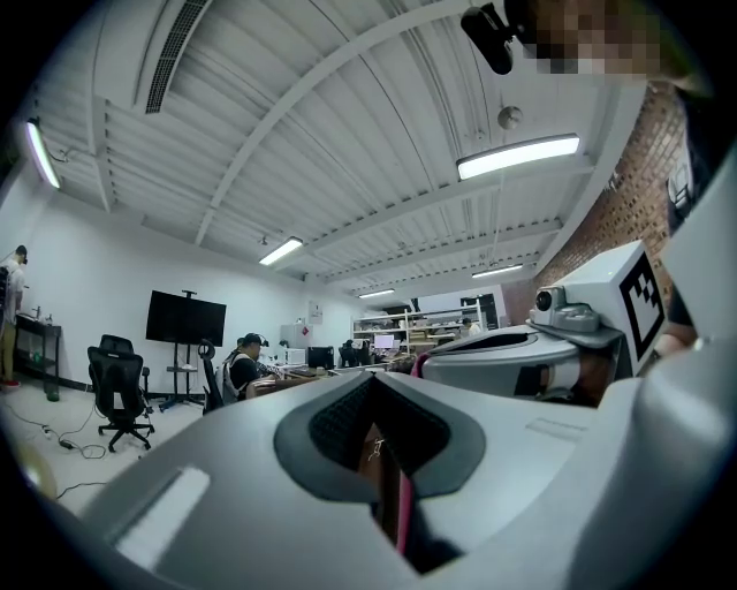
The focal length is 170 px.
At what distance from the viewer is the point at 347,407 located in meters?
0.080

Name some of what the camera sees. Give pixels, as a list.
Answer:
- cloth (404, 522)

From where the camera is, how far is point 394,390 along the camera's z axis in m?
0.087

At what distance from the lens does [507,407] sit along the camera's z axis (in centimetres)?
5.4

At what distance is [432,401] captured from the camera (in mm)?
69

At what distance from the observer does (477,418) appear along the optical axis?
0.052 metres
